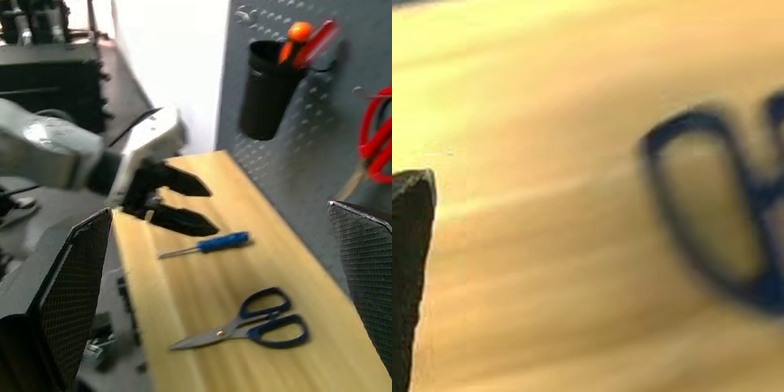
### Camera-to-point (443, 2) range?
About 32.1 centimetres from the camera.

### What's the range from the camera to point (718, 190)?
It's 27.8 centimetres away.

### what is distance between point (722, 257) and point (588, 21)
I get 11.3 centimetres.

